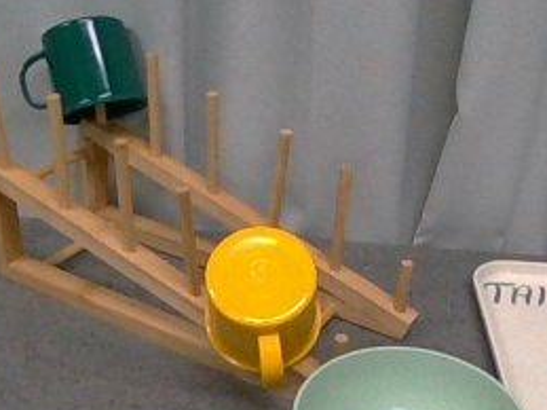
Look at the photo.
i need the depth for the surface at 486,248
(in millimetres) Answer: 760
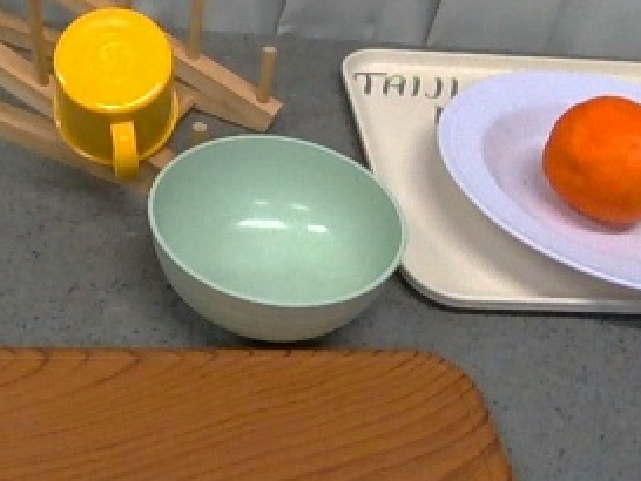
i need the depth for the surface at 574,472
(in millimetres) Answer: 480
